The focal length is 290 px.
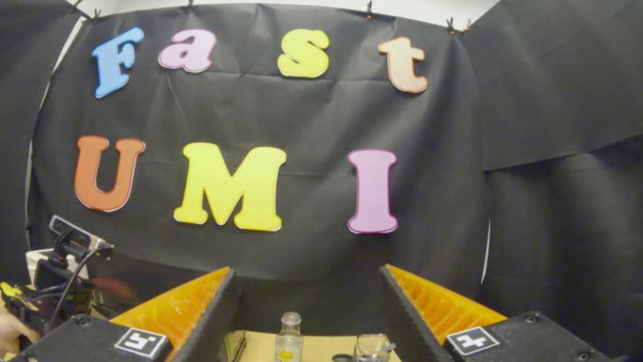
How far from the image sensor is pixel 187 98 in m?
0.87

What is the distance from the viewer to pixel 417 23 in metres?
1.01

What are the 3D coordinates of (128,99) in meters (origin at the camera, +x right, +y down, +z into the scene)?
(-0.710, -0.330, 0.823)

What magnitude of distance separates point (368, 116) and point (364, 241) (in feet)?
1.52

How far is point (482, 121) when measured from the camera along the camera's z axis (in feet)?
3.04

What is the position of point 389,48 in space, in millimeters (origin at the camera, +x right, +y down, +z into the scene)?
(276, -578, 970)

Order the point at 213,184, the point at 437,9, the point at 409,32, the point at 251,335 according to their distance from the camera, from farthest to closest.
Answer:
the point at 437,9
the point at 409,32
the point at 213,184
the point at 251,335

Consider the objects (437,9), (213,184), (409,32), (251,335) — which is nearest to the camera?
(251,335)

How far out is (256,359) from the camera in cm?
56.4

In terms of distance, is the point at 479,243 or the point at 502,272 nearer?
the point at 502,272

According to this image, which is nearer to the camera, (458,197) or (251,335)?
(251,335)

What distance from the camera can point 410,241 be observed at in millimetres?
884

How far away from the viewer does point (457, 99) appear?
3.162ft

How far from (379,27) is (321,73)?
38.1 centimetres

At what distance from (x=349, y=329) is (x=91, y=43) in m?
1.68

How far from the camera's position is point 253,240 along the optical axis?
2.734 feet

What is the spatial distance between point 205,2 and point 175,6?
0.15 metres

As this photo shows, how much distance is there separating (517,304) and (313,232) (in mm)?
730

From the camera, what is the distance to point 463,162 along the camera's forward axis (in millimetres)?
922

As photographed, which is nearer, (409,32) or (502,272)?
(502,272)

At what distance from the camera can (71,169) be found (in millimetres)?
757

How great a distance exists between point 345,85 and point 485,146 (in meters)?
0.58

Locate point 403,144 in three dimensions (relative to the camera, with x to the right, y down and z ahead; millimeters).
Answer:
(277, -135, 911)
